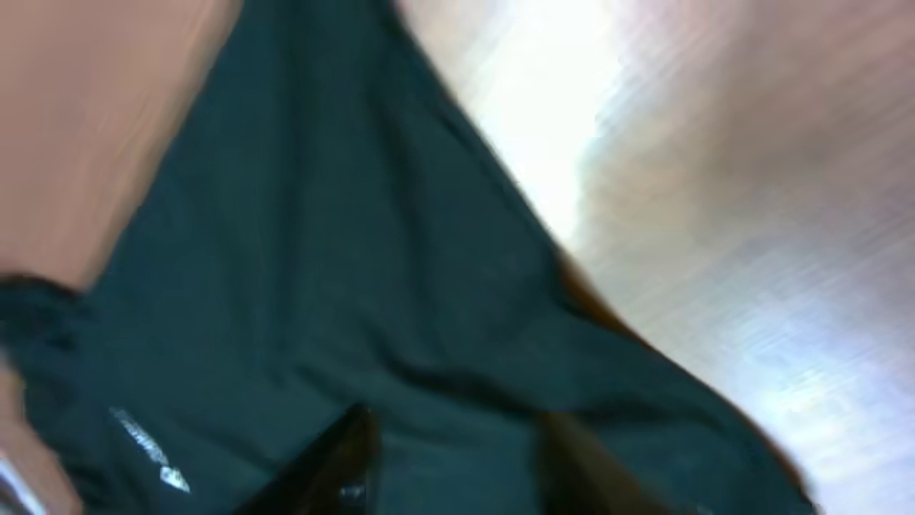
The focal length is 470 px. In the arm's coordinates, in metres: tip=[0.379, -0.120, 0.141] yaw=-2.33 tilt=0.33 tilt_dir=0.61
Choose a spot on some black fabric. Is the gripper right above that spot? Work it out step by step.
Black fabric: at (332, 276)
Going straight down, the gripper lands at: (551, 225)
Error right in the image ≈ -0.131 m
Error up in the image ≈ -0.048 m
Image right, in the arm's axes = (cos(yaw), sin(yaw)) = (cos(-2.33), sin(-2.33)) = (-0.688, -0.725)
Image up, in the arm's axes = (-sin(yaw), cos(yaw)) = (0.725, -0.688)
Move = error right × image right + error up × image up = -0.131 × (-0.688, -0.725) + (-0.048) × (0.725, -0.688) = (0.055, 0.128) m
Goal = tip + move = (0.379, -0.120) + (0.055, 0.128) = (0.434, 0.008) m
Distance to move = √(0.055² + 0.128²) = 0.139 m
Lined up (within 0.02 m)? 0.139 ≥ 0.02, so no
